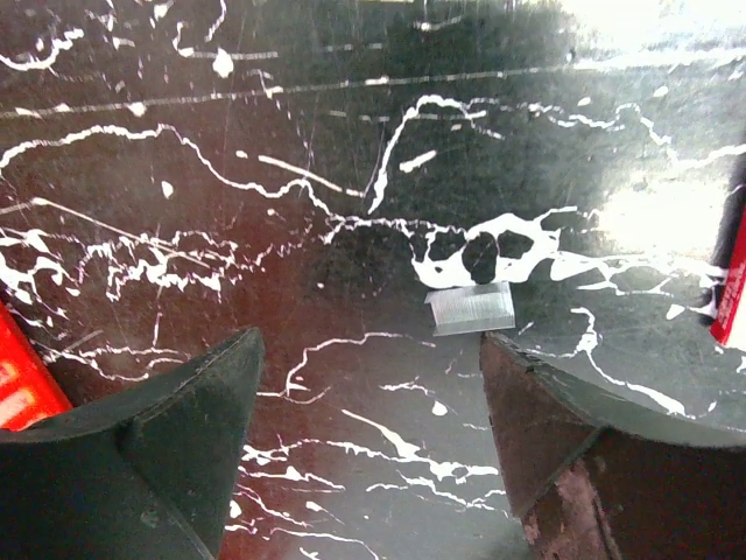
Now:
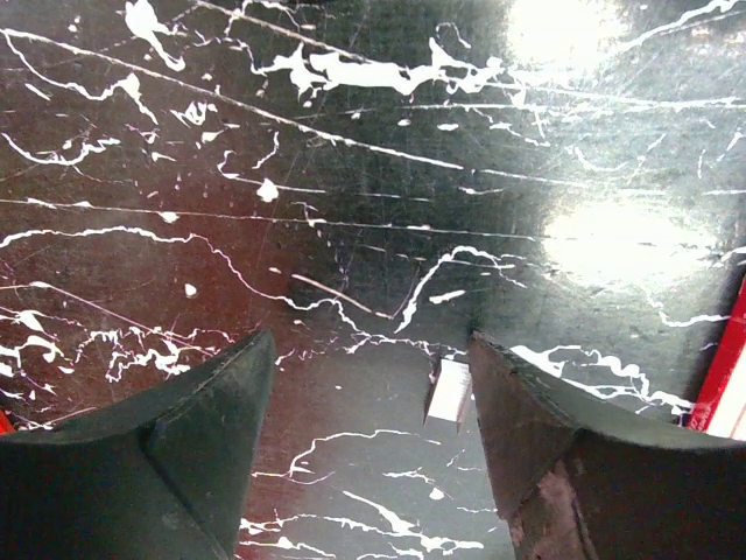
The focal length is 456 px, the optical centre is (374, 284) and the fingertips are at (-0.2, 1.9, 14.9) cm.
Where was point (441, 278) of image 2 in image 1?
[408, 139]
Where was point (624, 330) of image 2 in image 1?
[626, 180]
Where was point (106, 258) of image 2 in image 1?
[89, 164]
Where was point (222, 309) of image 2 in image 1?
[198, 207]
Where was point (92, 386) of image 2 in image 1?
[97, 307]
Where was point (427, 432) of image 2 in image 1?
[418, 332]
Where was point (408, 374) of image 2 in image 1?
[390, 261]
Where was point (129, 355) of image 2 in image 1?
[124, 269]
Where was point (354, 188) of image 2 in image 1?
[306, 45]
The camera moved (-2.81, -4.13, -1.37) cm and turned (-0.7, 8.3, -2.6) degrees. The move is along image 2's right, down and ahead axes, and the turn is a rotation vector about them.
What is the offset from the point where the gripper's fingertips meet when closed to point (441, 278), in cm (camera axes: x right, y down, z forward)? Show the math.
Match in image 1: (408, 139)
Lens distortion: small
With the camera's turn undone = (408, 139) rotated by (0.7, -8.3, 2.6) degrees = (349, 133)
Disparity in y = 133 - 278 = -145 px
Pixels from centre = 133 - 284 = -151 px
Depth = (focal length * move down - pixels from centre * move ahead) / disparity = (456 * (-4.13) - (-151) * (-1.37)) / (-145) = (-1883.28 - 206.87) / (-145) = -2090.15 / (-145) = 14.4 cm
Right of the camera = (x - centre x) * depth / focal length = (441 - 374) * 14.4 / 456 = 2.1 cm
Down from the camera = (y - centre y) * depth / focal length = (278 - 284) * 14.4 / 456 = -0.2 cm
Offset = (right, down, depth) - fingertips = (2.1, -0.2, 14.4) - (-0.2, 1.9, 14.9) = (2.3, -2.1, -0.5) cm
Between the fingers? maybe
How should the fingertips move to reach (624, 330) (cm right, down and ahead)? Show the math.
Match in image 1: (626, 180)
Lens distortion: small
With the camera's turn undone = (626, 180) rotated by (0.7, -8.3, 2.6) degrees = (550, 191)
Disparity in y = 191 - 330 = -139 px
Pixels from centre = 191 - 284 = -93 px
Depth = (focal length * move down - pixels from centre * move ahead) / disparity = (456 * (-4.13) - (-93) * (-1.37)) / (-139) = (-1883.28 - 127.41) / (-139) = -2010.69 / (-139) = 14.5 cm
Right of the camera = (x - centre x) * depth / focal length = (624 - 374) * 14.5 / 456 = 7.9 cm
Down from the camera = (y - centre y) * depth / focal length = (330 - 284) * 14.5 / 456 = 1.5 cm
Offset = (right, down, depth) - fingertips = (7.9, 1.5, 14.5) - (-0.2, 1.9, 14.9) = (8.1, -0.4, -0.4) cm
Between the fingers? no
